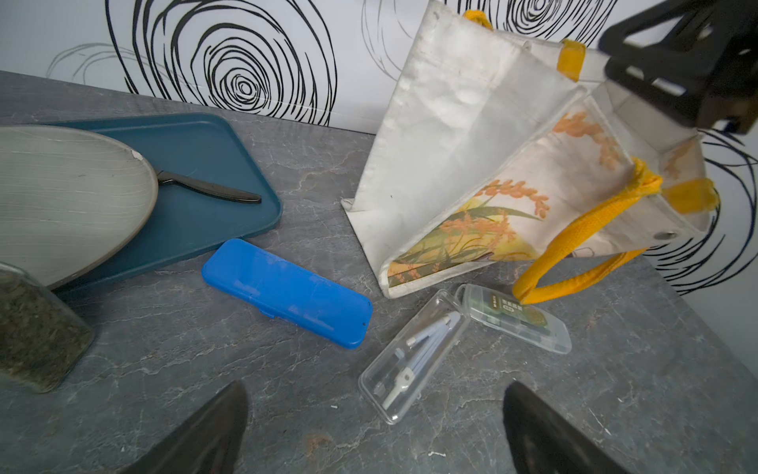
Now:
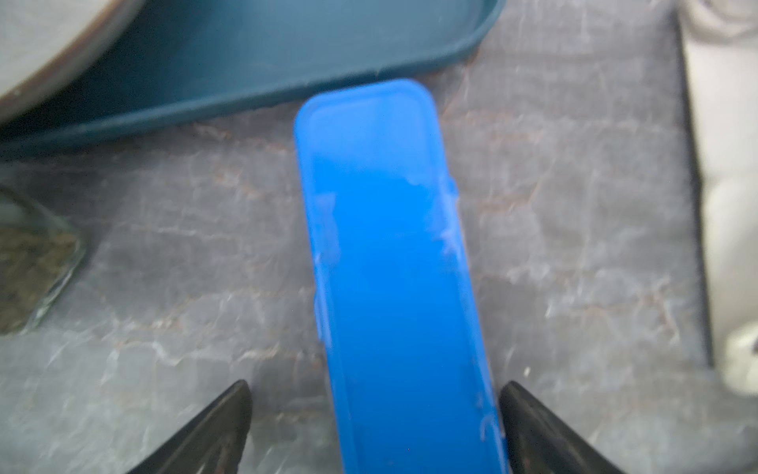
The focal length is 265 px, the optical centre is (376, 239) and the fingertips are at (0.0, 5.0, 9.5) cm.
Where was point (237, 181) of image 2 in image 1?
[182, 287]
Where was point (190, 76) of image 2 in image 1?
[153, 252]
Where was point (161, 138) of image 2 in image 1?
[136, 280]
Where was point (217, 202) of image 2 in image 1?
[172, 298]
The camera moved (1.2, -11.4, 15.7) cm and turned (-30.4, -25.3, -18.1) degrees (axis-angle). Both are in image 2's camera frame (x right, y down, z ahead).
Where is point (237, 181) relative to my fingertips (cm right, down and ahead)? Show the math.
Match in image 1: (182, 287)
Lens distortion: small
Without the rotation = (182, 287) rotated by (30.4, 25.3, 18.1) degrees = (333, 105)
Shift in x = 333 - 237 = 96 px
Pixels from centre = 333 - 376 = -43 px
Depth = (focal length × move right - pixels from centre × move ahead) / shift = (265 × 1.2 - (-43) × 15.7) / 96 = (318 - (-675.1)) / 96 = 993.1 / 96 = 10.3 cm
Right of the camera ≈ -5.4 cm
Down from the camera ≈ -2.1 cm
Offset = (right, down, depth) - fingertips = (-5.4, -2.1, 10.3) - (0.0, 5.0, 9.5) = (-5.4, -7.1, 0.8) cm
Is that point where the fingertips would close? no
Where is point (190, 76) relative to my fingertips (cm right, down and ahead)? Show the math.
Match in image 1: (153, 252)
Lens distortion: small
Without the rotation = (153, 252) rotated by (30.4, 25.3, 18.1) degrees = (314, 63)
Shift in x = 314 - 190 = 124 px
Pixels from centre = 314 - 376 = -62 px
Depth = (focal length × move right - pixels from centre × move ahead) / shift = (265 × 1.2 - (-62) × 15.7) / 124 = (318 - (-973.4)) / 124 = 1291.4 / 124 = 10.4 cm
Right of the camera ≈ -7.3 cm
Down from the camera ≈ -6.0 cm
Offset = (right, down, depth) - fingertips = (-7.3, -6.0, 10.4) - (0.0, 5.0, 9.5) = (-7.3, -11.0, 0.9) cm
Is that point where the fingertips would close? no
